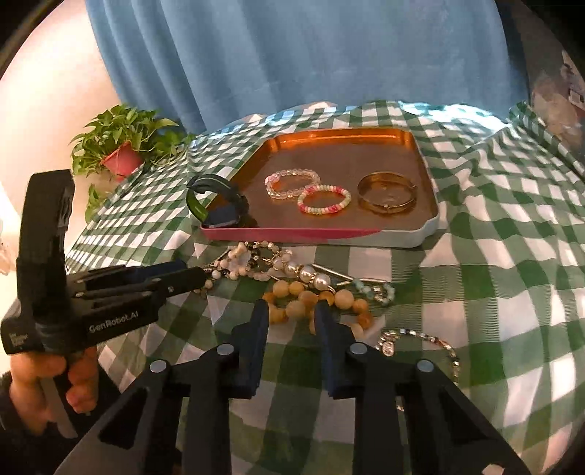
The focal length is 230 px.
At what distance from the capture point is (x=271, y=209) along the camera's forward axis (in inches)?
9.71

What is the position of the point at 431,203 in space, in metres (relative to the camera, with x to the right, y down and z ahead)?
(0.127, -0.041, 0.172)

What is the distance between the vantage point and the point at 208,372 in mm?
65

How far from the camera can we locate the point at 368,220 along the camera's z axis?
0.632 feet

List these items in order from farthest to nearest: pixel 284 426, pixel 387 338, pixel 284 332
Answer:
pixel 284 332, pixel 387 338, pixel 284 426

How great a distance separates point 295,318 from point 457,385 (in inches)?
4.36

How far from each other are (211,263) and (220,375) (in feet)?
0.50

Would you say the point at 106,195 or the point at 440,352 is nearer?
the point at 440,352

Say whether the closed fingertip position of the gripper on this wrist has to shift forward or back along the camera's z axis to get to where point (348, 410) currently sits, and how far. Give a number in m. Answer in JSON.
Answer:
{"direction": "back", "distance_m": 0.033}

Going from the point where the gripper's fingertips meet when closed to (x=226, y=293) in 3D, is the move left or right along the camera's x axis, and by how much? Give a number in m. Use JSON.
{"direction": "left", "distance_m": 0.055}

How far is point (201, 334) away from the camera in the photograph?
156 mm

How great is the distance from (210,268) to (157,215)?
0.22 metres

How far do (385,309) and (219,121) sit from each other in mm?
692

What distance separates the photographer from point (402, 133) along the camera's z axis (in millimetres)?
290

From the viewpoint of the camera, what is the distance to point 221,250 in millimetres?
220

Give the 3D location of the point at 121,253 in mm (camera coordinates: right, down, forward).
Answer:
(-279, 9, 292)

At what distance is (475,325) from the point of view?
98 mm

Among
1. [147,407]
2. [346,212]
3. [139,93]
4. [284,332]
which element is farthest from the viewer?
[139,93]

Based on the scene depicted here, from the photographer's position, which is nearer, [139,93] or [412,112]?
[412,112]

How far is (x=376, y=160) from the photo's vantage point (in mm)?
268

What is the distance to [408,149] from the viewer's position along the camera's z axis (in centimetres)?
27.4

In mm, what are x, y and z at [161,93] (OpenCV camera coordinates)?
(-445, -529, 534)

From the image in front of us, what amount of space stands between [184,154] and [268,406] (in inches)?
27.56

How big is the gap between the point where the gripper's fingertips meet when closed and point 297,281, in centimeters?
3.6

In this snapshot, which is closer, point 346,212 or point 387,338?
point 387,338

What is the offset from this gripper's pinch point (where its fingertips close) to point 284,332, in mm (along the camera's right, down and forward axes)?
(-6, 19, 12)
